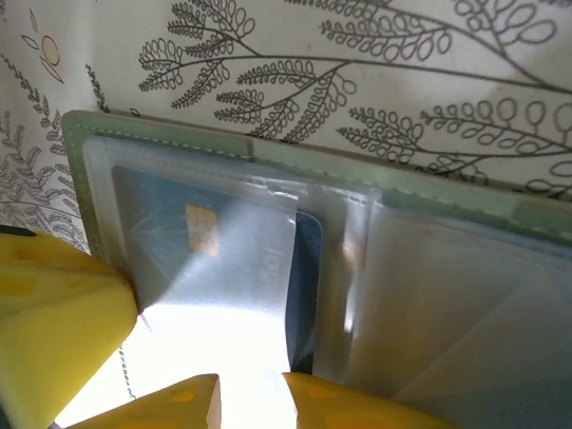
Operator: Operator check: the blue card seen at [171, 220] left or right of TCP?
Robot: Relative to my fingers, the blue card seen at [171, 220] is on my left.
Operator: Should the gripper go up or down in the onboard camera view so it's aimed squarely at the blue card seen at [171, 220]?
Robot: To aim directly at the blue card seen at [171, 220], the end effector must shift, in its own camera frame, up.
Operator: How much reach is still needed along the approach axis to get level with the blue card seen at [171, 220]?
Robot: The forward distance from the fingertips along the gripper's axis to the blue card seen at [171, 220] is 0.7 inches.
